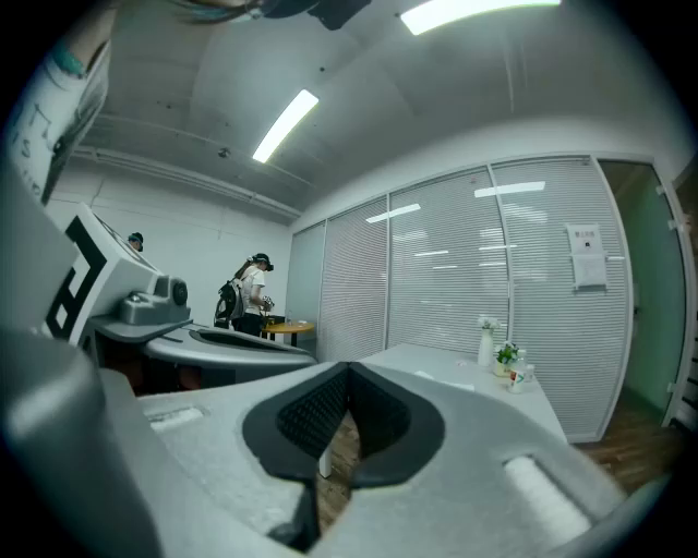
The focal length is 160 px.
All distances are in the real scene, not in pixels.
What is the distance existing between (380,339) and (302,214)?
279.9 cm

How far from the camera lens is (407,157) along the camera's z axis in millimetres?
1751

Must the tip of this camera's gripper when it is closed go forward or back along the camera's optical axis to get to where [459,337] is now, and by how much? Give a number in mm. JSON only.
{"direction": "forward", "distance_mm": 1088}

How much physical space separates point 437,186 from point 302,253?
2382mm

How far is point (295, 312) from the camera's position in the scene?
2863mm

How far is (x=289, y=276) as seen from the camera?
10.416 feet

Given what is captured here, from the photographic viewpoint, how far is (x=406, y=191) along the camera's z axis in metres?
1.727

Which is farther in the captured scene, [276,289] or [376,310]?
[276,289]

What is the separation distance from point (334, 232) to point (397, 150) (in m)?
1.478

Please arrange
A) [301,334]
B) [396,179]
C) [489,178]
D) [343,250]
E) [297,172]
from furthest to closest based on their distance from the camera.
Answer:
[297,172] → [301,334] → [343,250] → [396,179] → [489,178]

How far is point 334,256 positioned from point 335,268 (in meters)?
0.185

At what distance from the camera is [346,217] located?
7.629 feet

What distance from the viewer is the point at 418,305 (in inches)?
58.53

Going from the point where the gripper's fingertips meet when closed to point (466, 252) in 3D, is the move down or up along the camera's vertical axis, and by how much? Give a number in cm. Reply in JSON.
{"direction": "up", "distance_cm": 27.4}

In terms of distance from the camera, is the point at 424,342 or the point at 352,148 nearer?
the point at 424,342

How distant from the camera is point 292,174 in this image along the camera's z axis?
248.1cm

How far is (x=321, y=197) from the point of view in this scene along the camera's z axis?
9.308 feet

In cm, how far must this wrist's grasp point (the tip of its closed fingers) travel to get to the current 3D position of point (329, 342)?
226.5

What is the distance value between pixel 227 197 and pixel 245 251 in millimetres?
1166

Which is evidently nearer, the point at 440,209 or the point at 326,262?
the point at 440,209

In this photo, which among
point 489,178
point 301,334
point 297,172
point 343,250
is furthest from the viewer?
point 297,172

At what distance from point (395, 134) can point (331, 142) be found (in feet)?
3.727

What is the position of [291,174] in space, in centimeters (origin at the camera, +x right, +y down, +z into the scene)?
(-99.8, -176.0, 246.7)

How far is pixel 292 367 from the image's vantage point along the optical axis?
95 millimetres

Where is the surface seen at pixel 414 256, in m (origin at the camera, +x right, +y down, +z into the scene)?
(0.649, -0.210, 1.578)

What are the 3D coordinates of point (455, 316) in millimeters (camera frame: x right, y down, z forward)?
(900, 334, 1252)

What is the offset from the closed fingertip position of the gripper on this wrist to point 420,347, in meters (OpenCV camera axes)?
(0.643, 0.577, 1.254)
